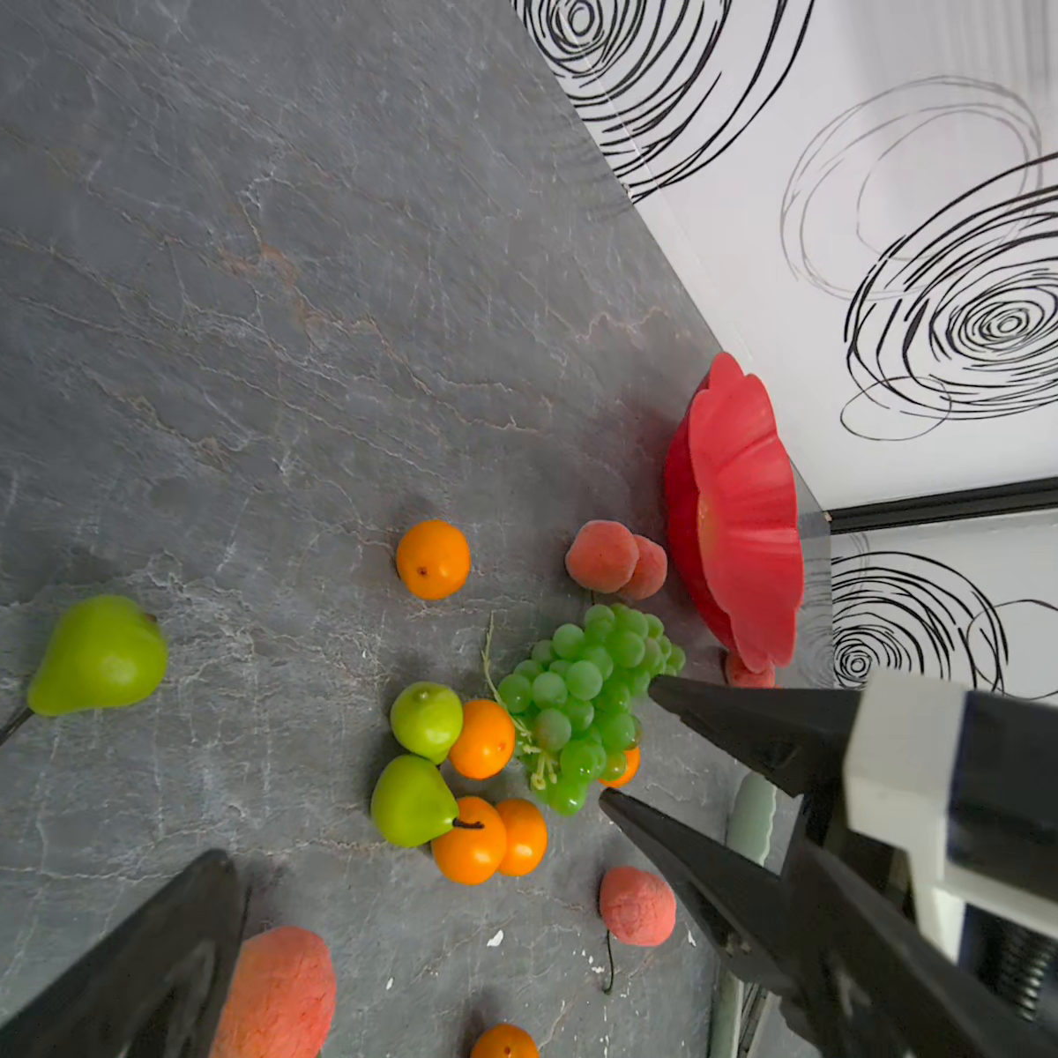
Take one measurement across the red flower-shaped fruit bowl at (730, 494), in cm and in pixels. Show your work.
Actual span ~ 23.3 cm
Opposite edges: (717, 356), (746, 666)
Apparent span = sqrt((746 - 717)**2 + (666 - 356)**2) = 311 px
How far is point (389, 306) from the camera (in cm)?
28.7
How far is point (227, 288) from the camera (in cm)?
22.7
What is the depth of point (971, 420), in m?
0.725
